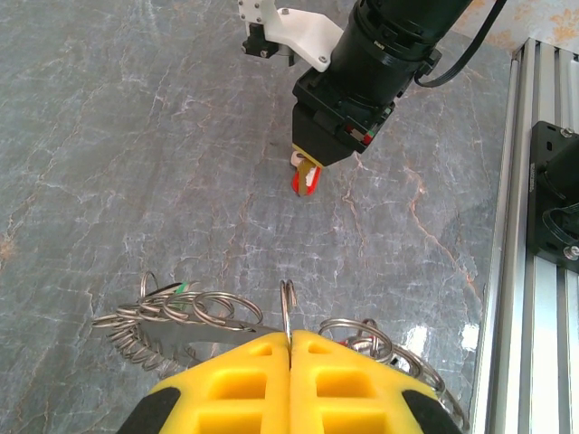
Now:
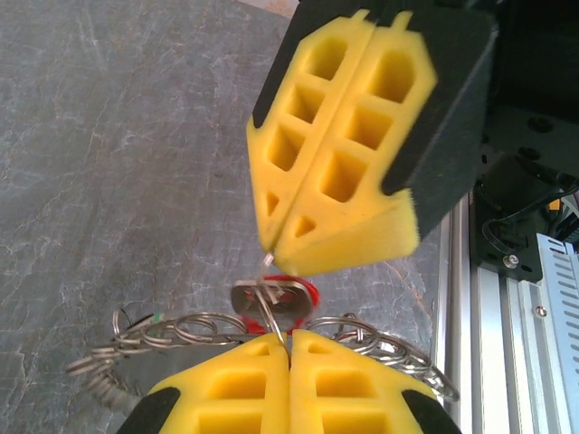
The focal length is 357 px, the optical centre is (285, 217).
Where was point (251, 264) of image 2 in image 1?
[302, 232]
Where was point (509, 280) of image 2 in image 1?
[568, 272]
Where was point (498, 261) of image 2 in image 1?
[558, 252]
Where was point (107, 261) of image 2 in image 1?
[166, 217]
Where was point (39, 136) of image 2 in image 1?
[106, 96]
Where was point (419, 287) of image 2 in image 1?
[471, 269]
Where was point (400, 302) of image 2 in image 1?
[450, 282]
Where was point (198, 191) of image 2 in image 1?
[254, 157]
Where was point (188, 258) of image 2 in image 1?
[242, 220]
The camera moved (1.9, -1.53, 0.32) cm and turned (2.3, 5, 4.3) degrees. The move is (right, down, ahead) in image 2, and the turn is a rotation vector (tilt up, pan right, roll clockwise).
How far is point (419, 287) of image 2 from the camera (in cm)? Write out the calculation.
Same point in image 1: (471, 269)
Lens distortion: small
Corrected for the turn = (471, 269) rotated by (-2.3, -5, -4.3) degrees = (438, 269)
Shift in x = 438 - 419 = 19 px
Pixels from centre = 438 - 285 = 153 px
Depth = (focal length × move right - pixels from centre × move ahead) / shift = (357 × 1.9 - 153 × 0.32) / 19 = (678.3 - 48.96) / 19 = 629.34 / 19 = 33.1 cm
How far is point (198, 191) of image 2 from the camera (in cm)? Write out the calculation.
Same point in image 1: (254, 157)
Lens distortion: small
Corrected for the turn = (254, 157) rotated by (-2.3, -5, -4.3) degrees = (219, 175)
Shift in x = 219 - 198 = 21 px
Pixels from centre = 219 - 285 = -66 px
Depth = (focal length × move right - pixels from centre × move ahead) / shift = (357 × 1.9 - (-66) × 0.32) / 21 = (678.3 - (-21.12)) / 21 = 699.42 / 21 = 33.3 cm
